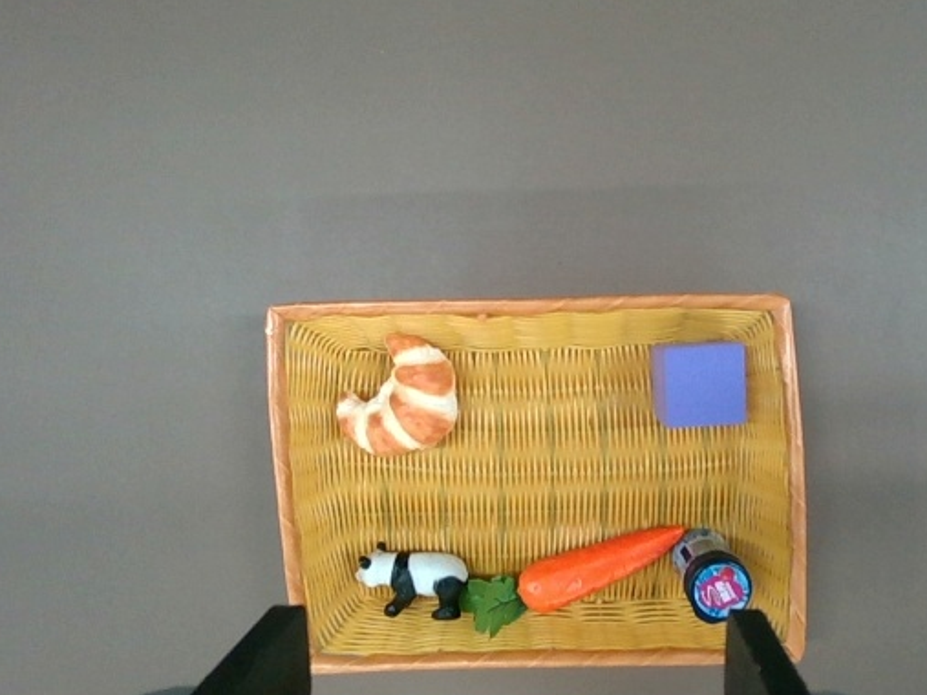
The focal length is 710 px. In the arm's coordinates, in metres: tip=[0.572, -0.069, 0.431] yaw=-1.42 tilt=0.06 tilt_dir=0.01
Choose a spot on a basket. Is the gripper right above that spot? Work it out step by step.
Basket: pixel (558, 458)
Where the gripper would land: (546, 445)
Error right in the image ≈ 0.010 m
Error up in the image ≈ -0.011 m
Image right, in the arm's axes = (cos(yaw), sin(yaw)) = (cos(-1.42), sin(-1.42)) = (0.150, -0.989)
Image up, in the arm's axes = (-sin(yaw), cos(yaw)) = (0.989, 0.150)
Move = error right × image right + error up × image up = 0.010 × (0.150, -0.989) + (-0.011) × (0.989, 0.150) = (-0.009, -0.012) m
New position = tip + move = (0.572, -0.069) + (-0.009, -0.012) = (0.563, -0.081) m
Length of the move = √((-0.009)² + (-0.012)²) = 0.015 m
Lined up (within 0.02 m)? 0.015 < 0.02, so yes
